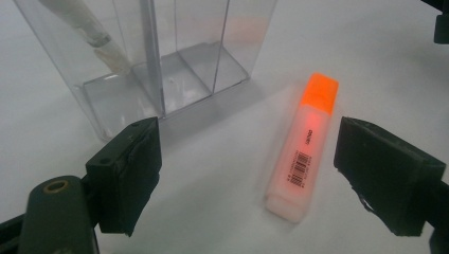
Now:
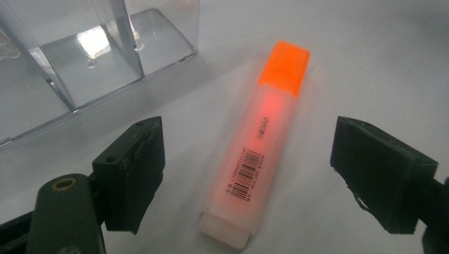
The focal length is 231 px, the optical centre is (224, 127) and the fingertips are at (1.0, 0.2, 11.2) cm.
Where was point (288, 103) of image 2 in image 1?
[325, 119]
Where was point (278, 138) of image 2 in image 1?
[319, 145]
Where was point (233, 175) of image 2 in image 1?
[291, 168]
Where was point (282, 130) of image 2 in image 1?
[322, 139]
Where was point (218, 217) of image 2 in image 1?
[282, 197]
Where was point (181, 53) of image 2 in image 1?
[238, 77]
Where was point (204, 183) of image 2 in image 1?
[264, 176]
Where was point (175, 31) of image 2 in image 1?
[232, 60]
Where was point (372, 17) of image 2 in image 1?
[383, 55]
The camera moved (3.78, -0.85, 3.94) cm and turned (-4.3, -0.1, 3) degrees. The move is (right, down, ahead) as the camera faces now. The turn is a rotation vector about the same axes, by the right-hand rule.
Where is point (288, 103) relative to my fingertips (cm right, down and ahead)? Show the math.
Match in image 1: (325, 119)
Lens distortion: small
Corrected for the turn = (325, 119) rotated by (4.3, 0.1, -3) degrees = (325, 96)
Parallax in x = 325 - 288 = 37 px
Pixels from centre = 325 - 224 = 101 px
Depth = (focal length * move right - pixels from centre * move ahead) / parallax = (231 * 3.78 - 101 * 3.94) / 37 = (873.18 - 397.94) / 37 = 475.24 / 37 = 12.8 cm
Right of the camera = (x - centre x) * depth / focal length = (288 - 224) * 12.8 / 231 = 3.5 cm
Down from the camera = (y - centre y) * depth / focal length = (103 - 127) * 12.8 / 231 = -1.3 cm
From the fingertips = (right, down, depth) - fingertips = (3.5, -1.3, 12.8) - (1.0, 0.2, 11.2) = (2.5, -1.5, 1.6) cm
Is that point where the fingertips would close? no
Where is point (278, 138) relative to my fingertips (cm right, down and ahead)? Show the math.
Match in image 1: (319, 145)
Lens distortion: small
Corrected for the turn = (319, 145) rotated by (4.3, 0.1, -3) degrees = (320, 123)
Parallax in x = 320 - 278 = 42 px
Pixels from centre = 320 - 224 = 96 px
Depth = (focal length * move right - pixels from centre * move ahead) / parallax = (231 * 3.78 - 96 * 3.94) / 42 = (873.18 - 378.24) / 42 = 494.94 / 42 = 11.8 cm
Right of the camera = (x - centre x) * depth / focal length = (278 - 224) * 11.8 / 231 = 2.8 cm
Down from the camera = (y - centre y) * depth / focal length = (138 - 127) * 11.8 / 231 = 0.6 cm
From the fingertips = (right, down, depth) - fingertips = (2.8, 0.6, 11.8) - (1.0, 0.2, 11.2) = (1.8, 0.4, 0.6) cm
Is that point where the fingertips would close? yes
